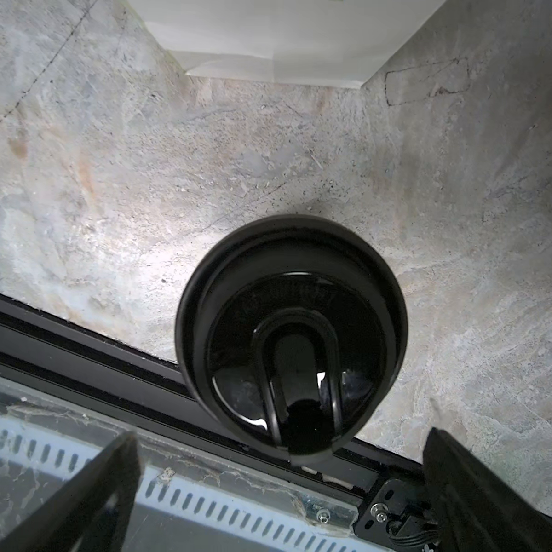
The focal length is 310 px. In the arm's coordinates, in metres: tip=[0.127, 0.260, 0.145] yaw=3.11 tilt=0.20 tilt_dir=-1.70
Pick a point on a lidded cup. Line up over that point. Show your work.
Lidded cup: pixel (291, 335)
Going straight down, the gripper lands at: (277, 414)
Gap right in the picture ≈ 0.005 m
Gap up in the picture ≈ 0.027 m
Picture right, in the arm's axes = (cos(yaw), sin(yaw)) = (cos(3.11), sin(3.11)) = (-1.000, 0.032)
Picture up, in the arm's axes = (-sin(yaw), cos(yaw)) = (-0.032, -1.000)
Move = gap right · picture right + gap up · picture up = 0.005 · (-1.000, 0.032) + 0.027 · (-0.032, -1.000) = (-0.006, -0.027) m
Goal = tip + move = (0.127, 0.260) + (-0.006, -0.027) = (0.121, 0.233) m
Length of the move = √((-0.006)² + (-0.027)²) = 0.028 m
Lined up to begin with (within 0.02 m)? 0.028 ≥ 0.02, so no
